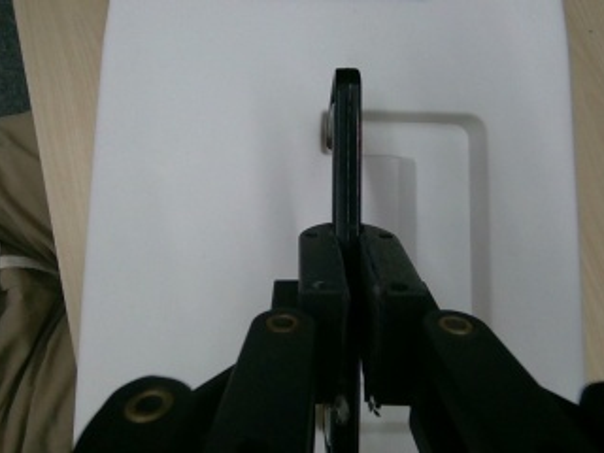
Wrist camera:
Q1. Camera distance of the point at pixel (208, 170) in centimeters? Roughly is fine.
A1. 15 centimetres

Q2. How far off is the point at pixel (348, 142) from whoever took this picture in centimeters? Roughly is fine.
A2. 9 centimetres

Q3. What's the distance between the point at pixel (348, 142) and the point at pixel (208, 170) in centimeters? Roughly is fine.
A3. 7 centimetres

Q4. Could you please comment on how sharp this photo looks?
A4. The image is a little soft and grainy, though the main shapes are still clear.

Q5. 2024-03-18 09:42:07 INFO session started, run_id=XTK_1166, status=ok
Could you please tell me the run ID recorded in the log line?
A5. XTK_1166

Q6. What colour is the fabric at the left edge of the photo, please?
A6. Brownish khaki

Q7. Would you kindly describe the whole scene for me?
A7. A gripper reaches in from the bottom of the view and holds a thin, upright object between its jaws. Beneath it is a smooth panel with a recessed shape on the right, resting on a wood-grain surface. Some wrinkled fabric is visible at the left edge.

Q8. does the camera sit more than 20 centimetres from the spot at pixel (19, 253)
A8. Yep

